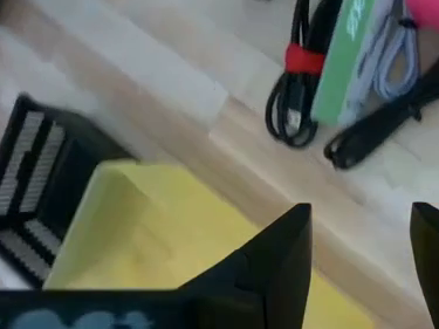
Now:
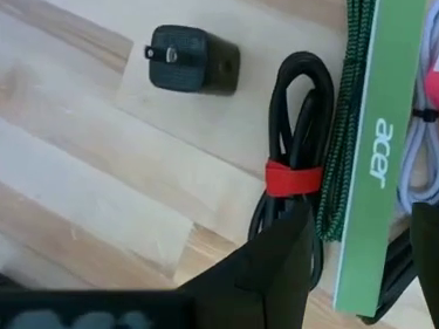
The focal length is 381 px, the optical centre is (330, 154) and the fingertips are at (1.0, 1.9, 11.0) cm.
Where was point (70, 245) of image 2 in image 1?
[137, 101]
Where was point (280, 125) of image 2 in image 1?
[301, 17]
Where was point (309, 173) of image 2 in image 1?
[316, 57]
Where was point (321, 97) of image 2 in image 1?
[333, 2]
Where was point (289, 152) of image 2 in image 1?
[305, 37]
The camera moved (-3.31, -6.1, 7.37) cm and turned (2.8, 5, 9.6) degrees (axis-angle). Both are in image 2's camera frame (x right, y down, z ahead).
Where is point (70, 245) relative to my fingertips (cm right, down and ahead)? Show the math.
Match in image 1: (137, 101)
Lens distortion: small
With the camera's turn undone = (137, 101) rotated by (-2.8, -5, -9.6) degrees = (89, 155)
Shift in y = 155 - 245 = -90 px
Pixels from centre = 155 - 154 = 1 px
Depth = (focal length * move down - pixels from centre * move ahead) / shift = (381 * (-6.1) - 1 * 7.37) / (-90) = (-2324.1 - 7.37) / (-90) = -2331.47 / (-90) = 25.9 cm
Right of the camera: about -17.9 cm
Down from the camera: about 6.2 cm
Offset = (right, down, depth) - fingertips = (-17.9, 6.2, 25.9) - (1.0, 1.9, 11.0) = (-18.9, 4.3, 14.9) cm
Is that point where the fingertips would close? no
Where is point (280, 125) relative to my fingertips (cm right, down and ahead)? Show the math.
Match in image 1: (301, 17)
Lens distortion: small
With the camera's turn undone = (301, 17) rotated by (-2.8, -5, -9.6) degrees = (247, 45)
Shift in y = 45 - 125 = -80 px
Pixels from centre = 45 - 154 = -109 px
Depth = (focal length * move down - pixels from centre * move ahead) / shift = (381 * (-6.1) - (-109) * 7.37) / (-80) = (-2324.1 - (-803.33)) / (-80) = -1520.77 / (-80) = 19.0 cm
Right of the camera = (x - centre x) * depth / focal length = (280 - 330) * 19.0 / 381 = -2.5 cm
Down from the camera = (y - centre y) * depth / focal length = (125 - 154) * 19.0 / 381 = -1.4 cm
Offset = (right, down, depth) - fingertips = (-2.5, -1.4, 19.0) - (1.0, 1.9, 11.0) = (-3.5, -3.3, 8.0) cm
Is that point where the fingertips would close? no
